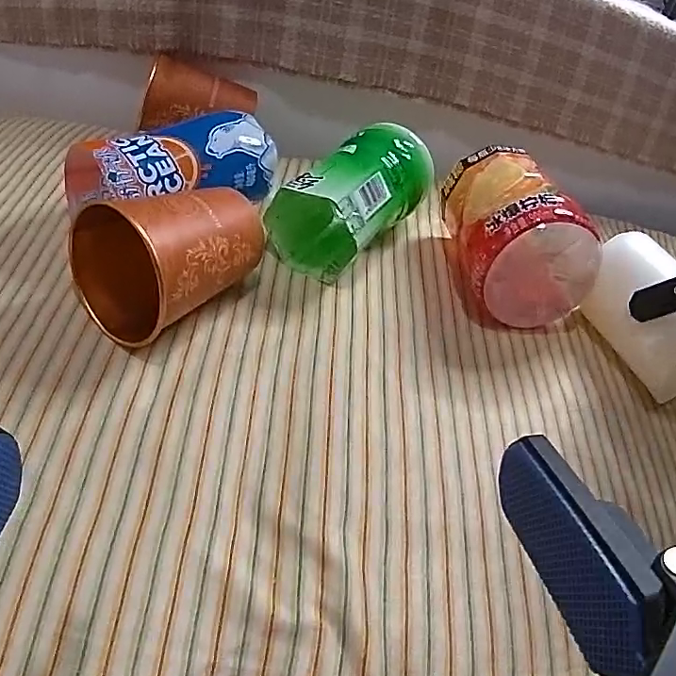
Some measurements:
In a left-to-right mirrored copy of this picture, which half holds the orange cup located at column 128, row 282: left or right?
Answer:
right
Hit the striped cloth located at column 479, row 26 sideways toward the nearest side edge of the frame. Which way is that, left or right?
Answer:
right
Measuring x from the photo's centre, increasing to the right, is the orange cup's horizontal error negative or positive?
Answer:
negative
